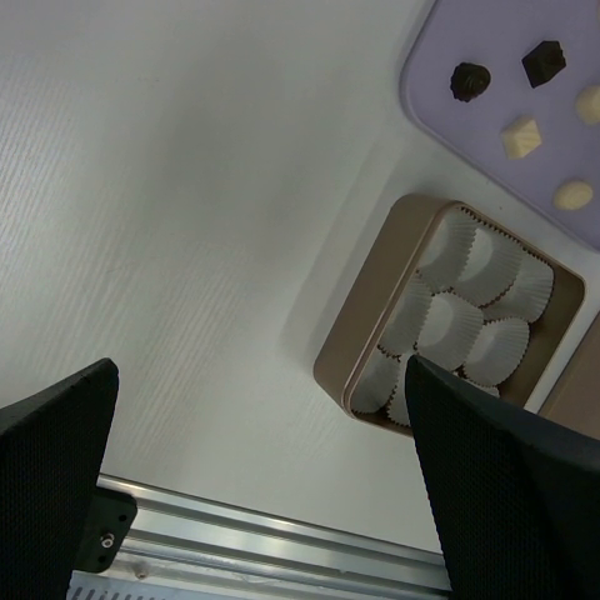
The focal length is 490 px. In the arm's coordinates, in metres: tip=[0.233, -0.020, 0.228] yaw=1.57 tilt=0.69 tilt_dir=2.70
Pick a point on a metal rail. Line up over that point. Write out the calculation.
Metal rail: pixel (230, 550)
Going straight down, the gripper lands at: (158, 252)
Gap right in the picture: about 0.048 m
Gap up in the picture: about -0.282 m
Picture right, in the arm's axes = (cos(yaw), sin(yaw)) = (cos(1.57), sin(1.57)) = (0.001, 1.000)
Picture up, in the arm's axes = (-sin(yaw), cos(yaw)) = (-1.000, 0.001)
Move = gap right * picture right + gap up * picture up = 0.048 * (0.001, 1.000) + (-0.282) * (-1.000, 0.001) = (0.282, 0.048) m
Goal = tip + move = (0.233, -0.020) + (0.282, 0.048) = (0.515, 0.028) m
Distance to move = sqrt(0.282^2 + 0.048^2) = 0.286 m
Already lined up (within 0.02 m)? 0.286 >= 0.02, so no
